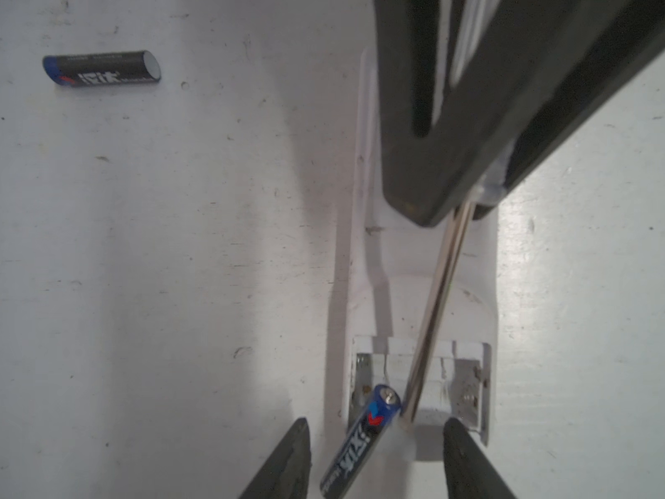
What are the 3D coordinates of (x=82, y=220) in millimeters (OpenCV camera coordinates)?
(-107, -11, 141)

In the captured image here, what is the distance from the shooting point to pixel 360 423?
0.256 feet

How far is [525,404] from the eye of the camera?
0.099m

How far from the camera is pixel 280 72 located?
0.433 feet

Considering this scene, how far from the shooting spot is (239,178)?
0.428 ft

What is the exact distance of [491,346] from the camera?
8.4 centimetres

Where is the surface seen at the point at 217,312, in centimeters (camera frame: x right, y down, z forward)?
(-4.8, 2.6, 12.6)

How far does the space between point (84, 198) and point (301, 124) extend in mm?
100

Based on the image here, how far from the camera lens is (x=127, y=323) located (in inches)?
5.23

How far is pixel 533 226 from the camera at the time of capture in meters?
0.106

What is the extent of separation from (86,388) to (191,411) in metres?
0.048

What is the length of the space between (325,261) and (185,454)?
9.7 cm

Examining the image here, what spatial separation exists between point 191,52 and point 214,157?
45mm

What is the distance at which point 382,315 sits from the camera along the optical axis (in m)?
0.092

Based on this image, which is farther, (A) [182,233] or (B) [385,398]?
(A) [182,233]

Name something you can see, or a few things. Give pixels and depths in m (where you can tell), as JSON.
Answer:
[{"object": "raised battery", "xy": [363, 436], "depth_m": 0.077}, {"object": "white remote", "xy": [421, 285]}]

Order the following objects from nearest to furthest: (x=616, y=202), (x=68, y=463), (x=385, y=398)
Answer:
(x=385, y=398) → (x=616, y=202) → (x=68, y=463)

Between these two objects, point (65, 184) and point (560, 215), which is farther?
point (65, 184)
